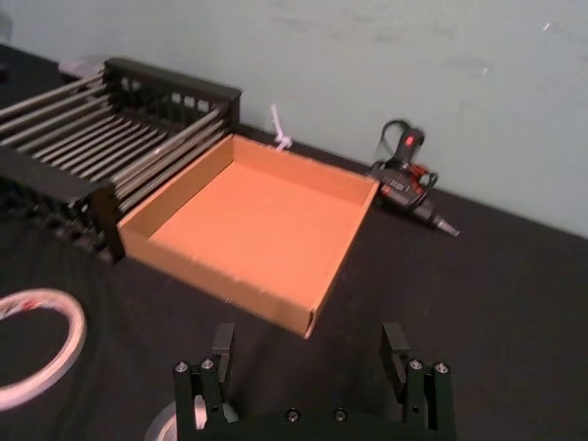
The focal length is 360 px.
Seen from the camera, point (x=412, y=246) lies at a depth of 399mm.
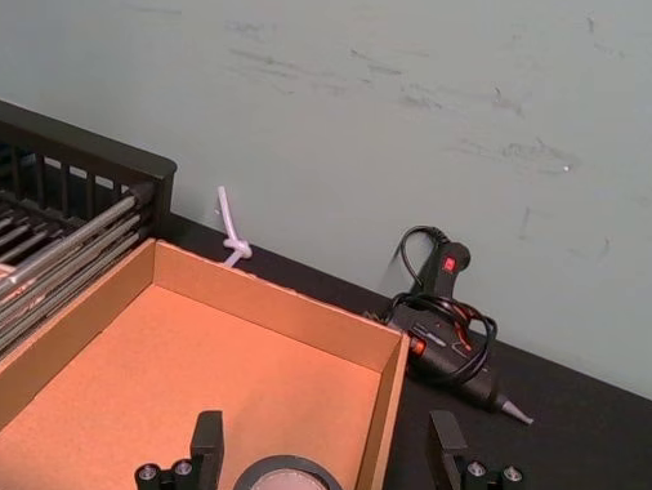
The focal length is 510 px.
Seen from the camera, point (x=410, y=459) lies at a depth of 308mm.
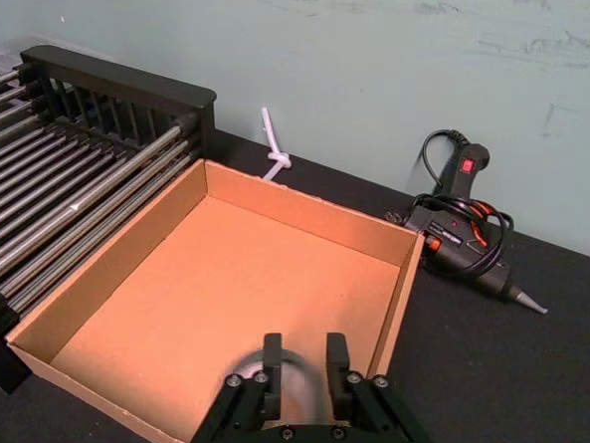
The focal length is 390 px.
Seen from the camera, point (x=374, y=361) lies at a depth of 243mm.
